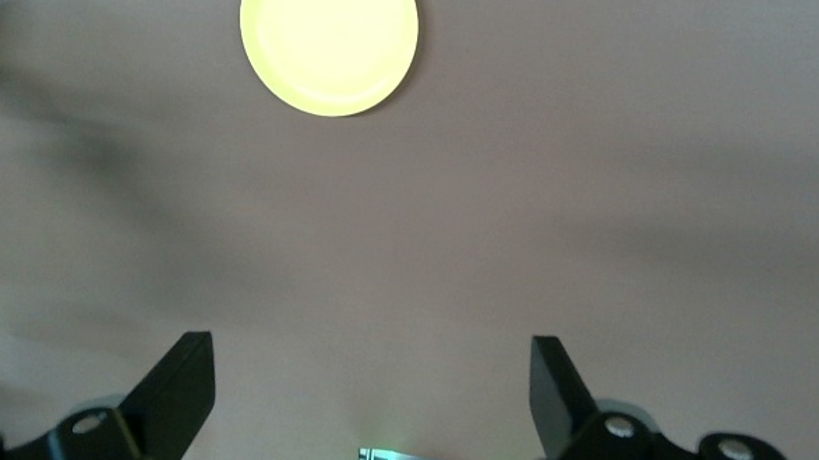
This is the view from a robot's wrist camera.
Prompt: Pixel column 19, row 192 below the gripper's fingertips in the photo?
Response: no

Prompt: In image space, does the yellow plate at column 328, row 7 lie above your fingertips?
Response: yes

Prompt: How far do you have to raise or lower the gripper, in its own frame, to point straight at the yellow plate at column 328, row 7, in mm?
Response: 162 millimeters up

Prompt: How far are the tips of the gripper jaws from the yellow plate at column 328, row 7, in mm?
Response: ~444 millimeters

